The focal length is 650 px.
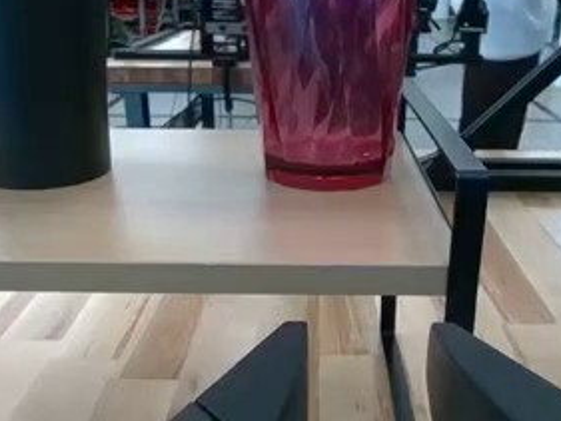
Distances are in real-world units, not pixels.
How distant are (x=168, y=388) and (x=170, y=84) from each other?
52.66 inches

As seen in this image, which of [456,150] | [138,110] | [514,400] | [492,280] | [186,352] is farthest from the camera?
[138,110]

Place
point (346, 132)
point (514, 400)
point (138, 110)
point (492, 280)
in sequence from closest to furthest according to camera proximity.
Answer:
point (514, 400) < point (346, 132) < point (492, 280) < point (138, 110)

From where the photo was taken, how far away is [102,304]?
0.50 meters

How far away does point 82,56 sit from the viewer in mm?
290

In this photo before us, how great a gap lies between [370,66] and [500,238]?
0.39 m

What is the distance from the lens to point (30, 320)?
48.2cm

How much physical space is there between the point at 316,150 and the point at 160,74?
143.6cm

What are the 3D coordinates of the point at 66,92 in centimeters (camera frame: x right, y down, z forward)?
(-9.2, -5.1, 28.9)

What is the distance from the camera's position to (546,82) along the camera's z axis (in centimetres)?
68.3

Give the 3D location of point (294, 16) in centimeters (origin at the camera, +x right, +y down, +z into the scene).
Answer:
(0.6, -7.9, 26.9)

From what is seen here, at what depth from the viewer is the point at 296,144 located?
0.956ft

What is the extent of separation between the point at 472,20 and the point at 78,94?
0.39m

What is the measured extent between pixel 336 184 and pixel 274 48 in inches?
2.54

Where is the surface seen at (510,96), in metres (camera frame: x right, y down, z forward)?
(0.252, -0.124, 0.699)

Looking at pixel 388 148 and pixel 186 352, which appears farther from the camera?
pixel 186 352

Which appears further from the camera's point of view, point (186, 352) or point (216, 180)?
point (186, 352)

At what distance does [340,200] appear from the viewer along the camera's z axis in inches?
11.07

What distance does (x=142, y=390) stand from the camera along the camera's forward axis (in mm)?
399

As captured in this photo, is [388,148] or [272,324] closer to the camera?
[388,148]

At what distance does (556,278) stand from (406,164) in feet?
0.90

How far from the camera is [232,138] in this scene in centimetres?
38.0

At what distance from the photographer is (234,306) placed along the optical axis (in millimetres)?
496
